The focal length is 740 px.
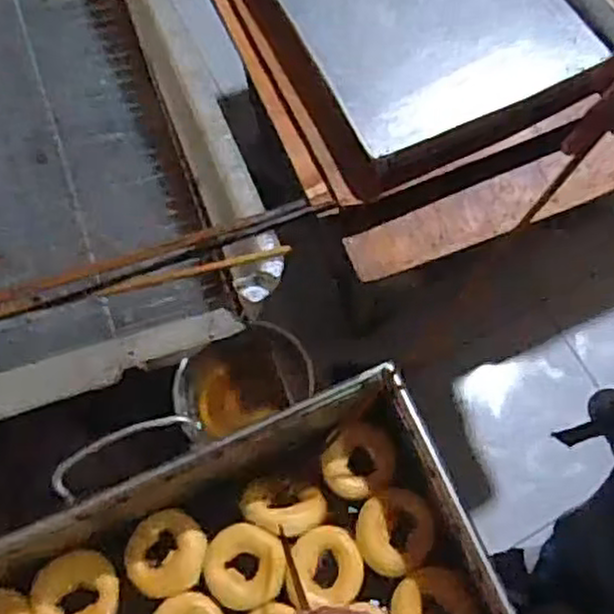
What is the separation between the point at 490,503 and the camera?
1.414 meters

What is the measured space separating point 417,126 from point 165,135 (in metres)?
0.316

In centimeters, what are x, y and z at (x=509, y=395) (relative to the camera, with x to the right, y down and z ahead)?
(43.0, 18.5, 152.5)

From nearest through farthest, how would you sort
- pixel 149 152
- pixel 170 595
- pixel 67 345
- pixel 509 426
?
pixel 170 595, pixel 67 345, pixel 149 152, pixel 509 426

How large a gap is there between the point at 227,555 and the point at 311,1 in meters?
0.661

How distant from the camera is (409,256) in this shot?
0.846 metres

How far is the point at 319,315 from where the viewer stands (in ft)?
4.948

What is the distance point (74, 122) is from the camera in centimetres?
93.5

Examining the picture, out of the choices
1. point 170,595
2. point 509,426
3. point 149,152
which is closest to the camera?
point 170,595

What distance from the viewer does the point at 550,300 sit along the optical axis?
1.607m

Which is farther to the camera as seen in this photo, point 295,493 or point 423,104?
point 423,104

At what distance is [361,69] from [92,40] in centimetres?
35.1

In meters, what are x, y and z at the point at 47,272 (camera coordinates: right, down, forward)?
(-0.292, -0.043, 0.886)

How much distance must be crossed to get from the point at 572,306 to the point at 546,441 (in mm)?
319

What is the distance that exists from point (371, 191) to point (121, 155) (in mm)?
314

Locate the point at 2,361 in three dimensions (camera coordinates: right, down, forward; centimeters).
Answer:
(-31.0, 5.3, 81.4)

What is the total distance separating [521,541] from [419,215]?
805 mm

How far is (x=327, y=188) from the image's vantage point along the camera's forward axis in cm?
84.5

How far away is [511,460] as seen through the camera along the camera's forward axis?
4.795 ft

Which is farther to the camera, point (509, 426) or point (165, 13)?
point (509, 426)

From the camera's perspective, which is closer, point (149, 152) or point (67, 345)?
point (67, 345)

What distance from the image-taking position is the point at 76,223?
88.9 centimetres

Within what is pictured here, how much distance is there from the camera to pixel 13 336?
0.811 metres
